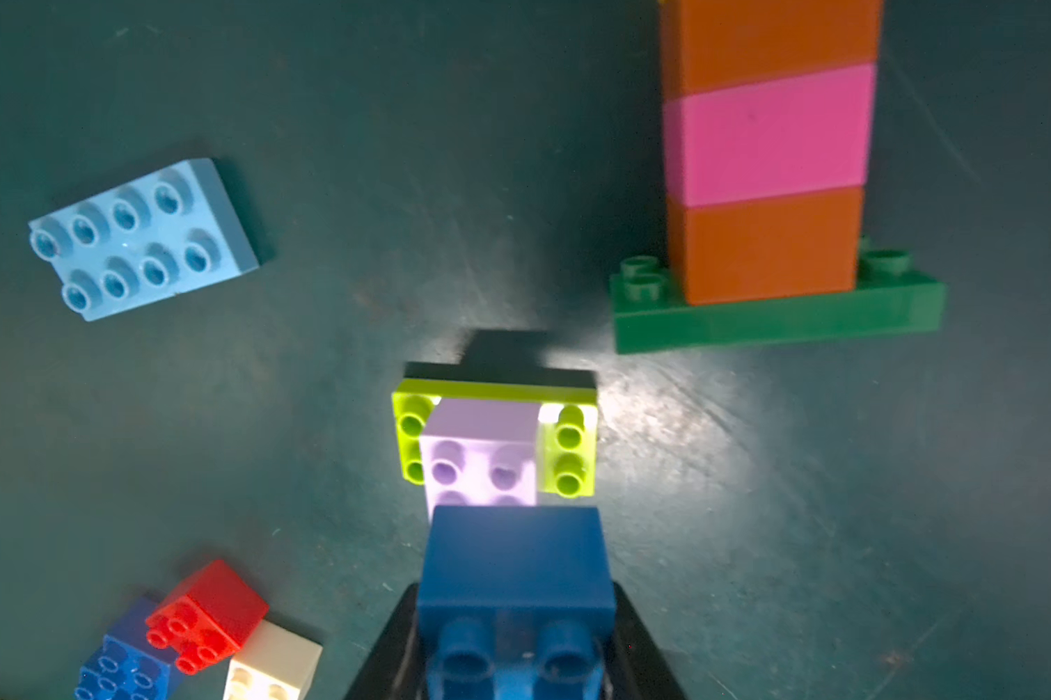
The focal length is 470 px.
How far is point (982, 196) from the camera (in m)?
0.111
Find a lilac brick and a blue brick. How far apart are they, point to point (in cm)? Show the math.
Lilac brick: at (479, 436), depth ≈ 12.3 cm
Blue brick: at (145, 242), depth ≈ 14.3 cm
Gap across the image ≈ 11.6 cm
Depth gap = 14.3 - 12.3 = 2.0 cm
Total distance = √(gap across the image² + depth gap²) = √(11.6² + 2.0²) = 11.8 cm
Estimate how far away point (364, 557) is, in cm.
19.2
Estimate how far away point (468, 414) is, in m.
0.134
